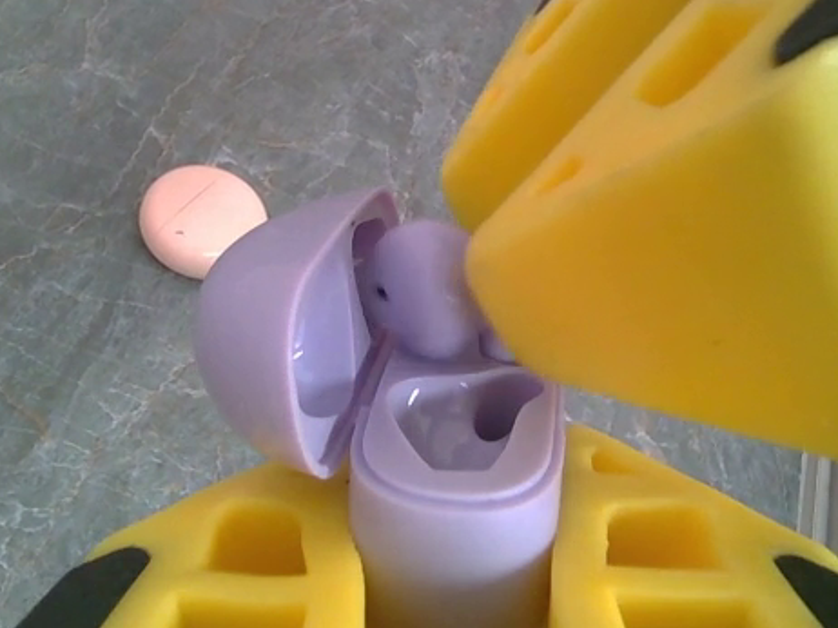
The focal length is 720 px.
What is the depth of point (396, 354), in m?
0.081
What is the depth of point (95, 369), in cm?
24.4
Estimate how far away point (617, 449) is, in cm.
8.1
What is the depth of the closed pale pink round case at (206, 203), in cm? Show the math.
True size: about 4.7 cm
Opposite edges: (152, 253), (237, 176)
Size in pixels = sqrt((237 - 152)^2 + (253 - 176)^2) = 115 px
Distance from the camera = focal length * true size / size in pixels = 720 * 4.7 / 115 = 29.4 cm
